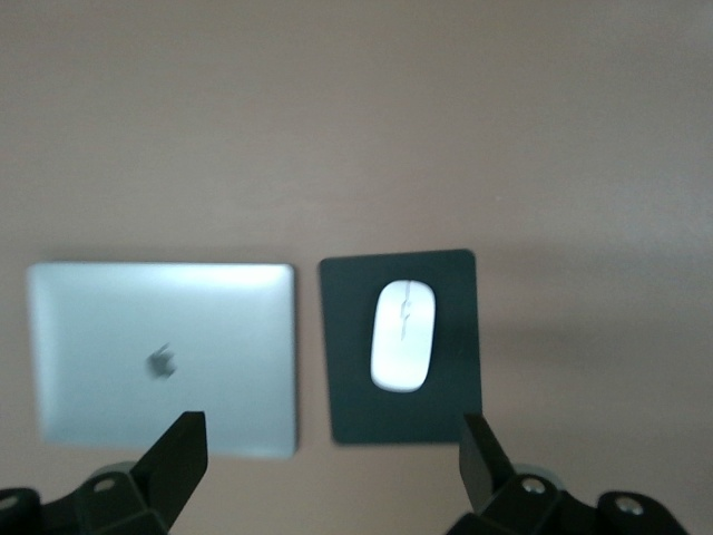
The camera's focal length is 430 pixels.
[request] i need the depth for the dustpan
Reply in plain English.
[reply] I can't see the dustpan here.
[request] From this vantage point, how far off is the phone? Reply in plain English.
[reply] I can't find the phone in this picture.
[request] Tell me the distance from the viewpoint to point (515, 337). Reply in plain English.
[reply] Close to 44.5 centimetres.
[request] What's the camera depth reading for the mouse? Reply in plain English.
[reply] Looks like 43.6 centimetres.
